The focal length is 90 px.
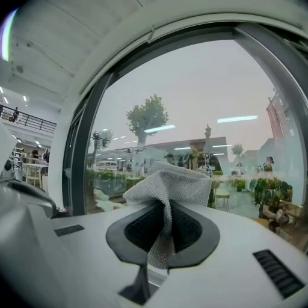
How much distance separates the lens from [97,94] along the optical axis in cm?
91.2

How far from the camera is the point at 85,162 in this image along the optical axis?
2.710ft

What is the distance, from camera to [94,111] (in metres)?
0.897

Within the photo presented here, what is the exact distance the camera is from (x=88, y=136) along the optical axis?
0.854 m
